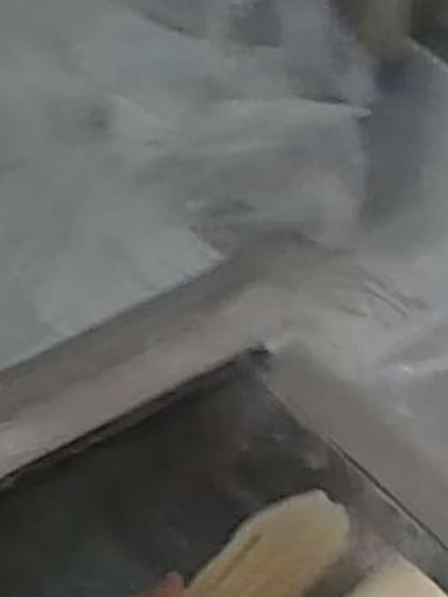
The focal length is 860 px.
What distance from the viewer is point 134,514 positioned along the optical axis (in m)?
0.674

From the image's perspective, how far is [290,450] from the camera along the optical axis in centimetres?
70.6

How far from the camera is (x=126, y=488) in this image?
685mm

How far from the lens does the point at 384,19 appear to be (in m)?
0.886

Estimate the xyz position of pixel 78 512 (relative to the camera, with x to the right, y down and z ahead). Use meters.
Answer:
(-0.117, 0.172, 0.672)

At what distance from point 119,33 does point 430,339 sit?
400 mm

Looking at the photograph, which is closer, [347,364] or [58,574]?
[58,574]

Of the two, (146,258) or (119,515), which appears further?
(146,258)

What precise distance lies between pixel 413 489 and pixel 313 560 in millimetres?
130

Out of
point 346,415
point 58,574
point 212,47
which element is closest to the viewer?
point 58,574

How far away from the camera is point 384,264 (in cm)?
82.8

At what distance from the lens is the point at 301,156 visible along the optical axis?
806 millimetres

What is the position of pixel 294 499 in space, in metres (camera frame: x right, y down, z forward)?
(0.055, 0.156, 0.662)

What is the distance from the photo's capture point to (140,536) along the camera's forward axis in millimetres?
664

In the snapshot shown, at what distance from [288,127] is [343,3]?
13.9 cm

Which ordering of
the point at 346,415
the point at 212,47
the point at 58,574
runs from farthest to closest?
the point at 212,47 → the point at 346,415 → the point at 58,574

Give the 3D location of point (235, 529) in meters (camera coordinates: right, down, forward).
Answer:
(0.009, 0.179, 0.653)

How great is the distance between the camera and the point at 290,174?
0.813 metres

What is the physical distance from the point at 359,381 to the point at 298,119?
0.780 feet

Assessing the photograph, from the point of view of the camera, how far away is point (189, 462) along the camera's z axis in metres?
0.694

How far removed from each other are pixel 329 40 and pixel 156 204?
0.224 m

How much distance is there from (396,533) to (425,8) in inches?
20.97

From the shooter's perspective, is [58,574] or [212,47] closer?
[58,574]
